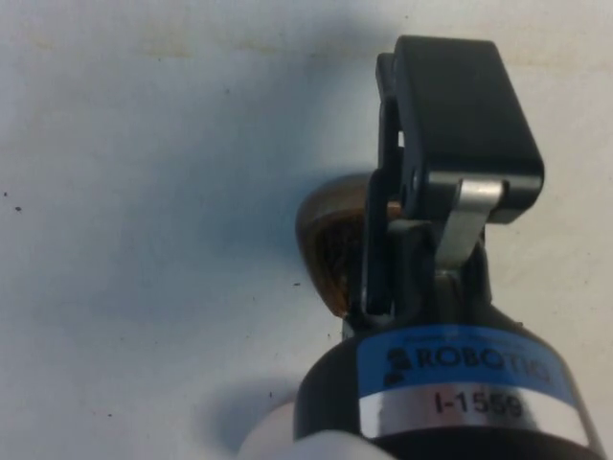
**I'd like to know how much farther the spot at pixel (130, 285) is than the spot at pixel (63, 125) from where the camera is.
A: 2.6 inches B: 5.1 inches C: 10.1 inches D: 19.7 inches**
A

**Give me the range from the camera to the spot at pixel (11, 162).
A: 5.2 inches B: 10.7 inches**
B

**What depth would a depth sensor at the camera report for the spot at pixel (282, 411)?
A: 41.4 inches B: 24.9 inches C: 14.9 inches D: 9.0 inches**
C

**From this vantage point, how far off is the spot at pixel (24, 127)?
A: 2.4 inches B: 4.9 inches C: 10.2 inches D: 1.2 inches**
C

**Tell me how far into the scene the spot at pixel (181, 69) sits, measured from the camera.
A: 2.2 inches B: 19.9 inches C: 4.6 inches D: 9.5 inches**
D

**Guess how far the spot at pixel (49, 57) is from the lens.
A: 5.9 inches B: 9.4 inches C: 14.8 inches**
B

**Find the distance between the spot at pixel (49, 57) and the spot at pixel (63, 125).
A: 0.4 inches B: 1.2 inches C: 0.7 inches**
B

